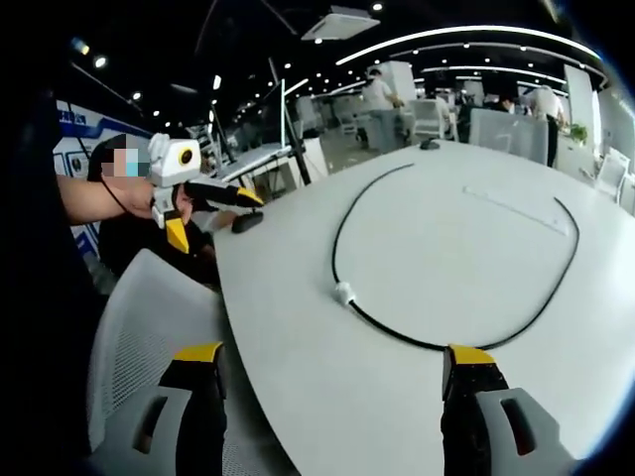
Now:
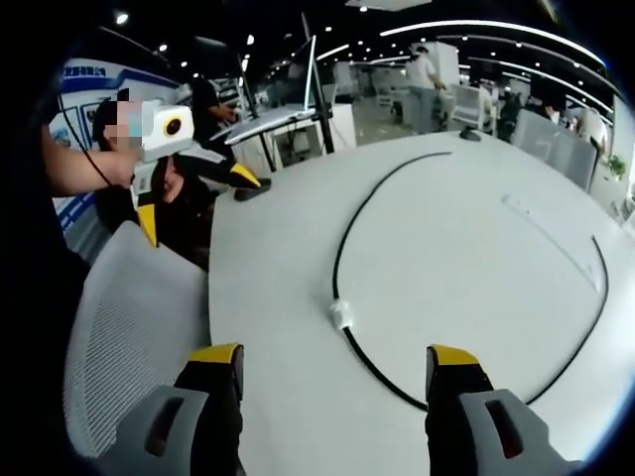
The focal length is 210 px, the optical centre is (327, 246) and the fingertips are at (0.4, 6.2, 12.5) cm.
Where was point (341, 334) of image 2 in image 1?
[348, 307]
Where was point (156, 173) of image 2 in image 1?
[173, 197]
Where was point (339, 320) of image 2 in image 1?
[345, 297]
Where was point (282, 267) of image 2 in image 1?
[287, 272]
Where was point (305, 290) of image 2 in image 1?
[310, 283]
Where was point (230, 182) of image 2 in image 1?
[238, 203]
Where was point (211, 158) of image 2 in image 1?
[218, 184]
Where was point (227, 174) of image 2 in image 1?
[235, 196]
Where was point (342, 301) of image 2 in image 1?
[343, 283]
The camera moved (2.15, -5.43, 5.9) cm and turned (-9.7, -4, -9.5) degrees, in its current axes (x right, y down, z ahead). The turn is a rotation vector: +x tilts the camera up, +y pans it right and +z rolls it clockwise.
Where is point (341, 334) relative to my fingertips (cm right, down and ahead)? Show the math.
Match in image 1: (348, 307)
Lens distortion: small
Corrected for the turn = (348, 307) rotated by (9.7, 4, 9.5) degrees = (355, 274)
Disparity in y = 274 - 334 = -60 px
Pixels from centre = 274 - 246 = 28 px
Depth = (focal length * move down - pixels from centre * move ahead) / disparity = (210 * (-5.43) - 28 * 5.9) / (-60) = (-1140.3 - 165.2) / (-60) = -1305.5 / (-60) = 21.8 cm
Right of the camera ≈ 1.6 cm
Down from the camera ≈ 9.7 cm
From the fingertips = (right, down, depth) - fingertips = (1.6, 9.7, 21.8) - (0.4, 6.2, 12.5) = (1.2, 3.5, 9.3) cm
Would the fingertips close on that exact spot? no
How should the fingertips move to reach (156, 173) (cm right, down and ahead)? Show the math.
Match in image 1: (173, 197)
Lens distortion: too large to triangulate
Estimated depth ≈ 18.0 cm
Right of the camera ≈ -20.8 cm
Down from the camera ≈ -9.0 cm
From the fingertips = (right, down, depth) - fingertips = (-20.8, -9.0, 18.0) - (0.4, 6.2, 12.5) = (-21.2, -15.2, 5.5) cm
Would the fingertips close on that exact spot? no
